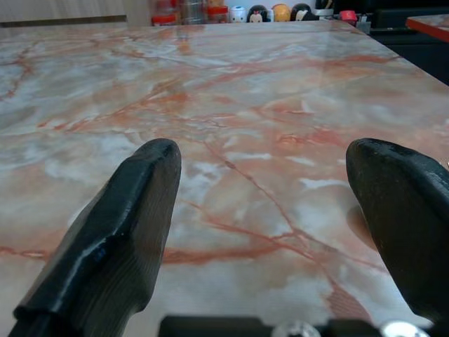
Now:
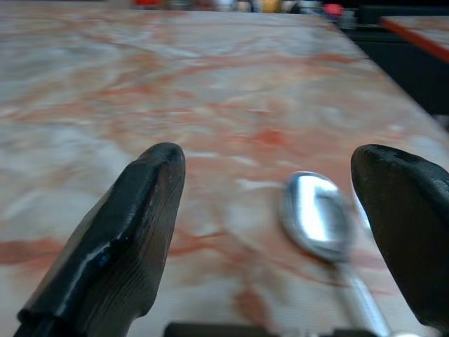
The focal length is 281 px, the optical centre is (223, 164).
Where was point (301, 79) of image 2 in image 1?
[339, 80]
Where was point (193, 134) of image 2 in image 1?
[241, 137]
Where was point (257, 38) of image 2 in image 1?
[284, 44]
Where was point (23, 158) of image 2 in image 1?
[77, 166]
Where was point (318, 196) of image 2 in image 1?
hidden
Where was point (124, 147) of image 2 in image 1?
hidden
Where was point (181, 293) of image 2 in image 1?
[268, 296]
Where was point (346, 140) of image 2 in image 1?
[402, 137]
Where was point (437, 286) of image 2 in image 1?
on the gripper
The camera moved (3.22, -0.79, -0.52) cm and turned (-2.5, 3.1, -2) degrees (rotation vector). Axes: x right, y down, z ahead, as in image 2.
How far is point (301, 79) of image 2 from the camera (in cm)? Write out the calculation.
Match in image 1: (339, 80)
Lens distortion: small
Corrected for the turn = (339, 80) rotated by (2.5, -3.1, 2) degrees = (326, 72)
Shift in x = 326 − 301 = 25 px
Pixels from centre = 326 − 223 = 103 px
Depth = (focal length × move right − pixels from centre × move ahead) ÷ shift = (281 × 3.22 − 103 × (-0.52)) ÷ 25 = (904.82 − (-53.56)) ÷ 25 = 958.38 ÷ 25 = 38.3 cm
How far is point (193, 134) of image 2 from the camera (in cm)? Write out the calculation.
Match in image 1: (241, 137)
Lens distortion: small
Corrected for the turn = (241, 137) rotated by (2.5, -3.1, 2) degrees = (227, 125)
Shift in x = 227 − 193 = 34 px
Pixels from centre = 227 − 223 = 4 px
Depth = (focal length × move right − pixels from centre × move ahead) ÷ shift = (281 × 3.22 − 4 × (-0.52)) ÷ 34 = (904.82 − (-2.08)) ÷ 34 = 906.9 ÷ 34 = 26.7 cm
